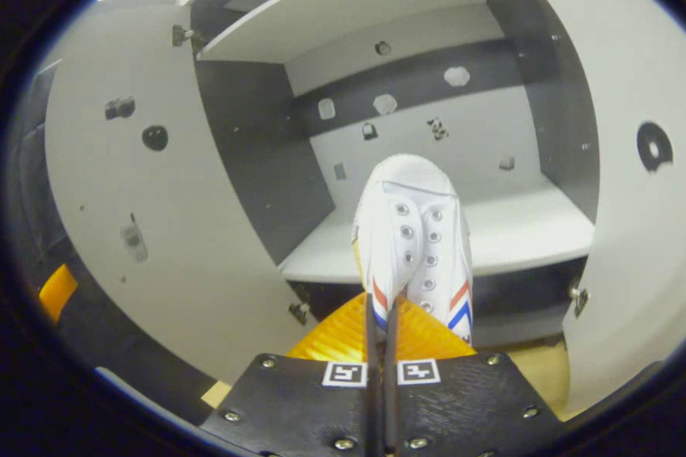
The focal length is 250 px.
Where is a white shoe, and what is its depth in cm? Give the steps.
Pixel: (408, 226)
Opposite edges: (357, 248), (469, 248)
Apparent size = 469 - 357 = 112 px
Real size ≈ 6.7 cm
Depth = focal length × real size / apparent size = 250 × 6.7 / 112 = 15.0 cm
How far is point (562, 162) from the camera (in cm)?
32.2
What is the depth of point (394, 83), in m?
0.428
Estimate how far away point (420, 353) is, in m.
0.080
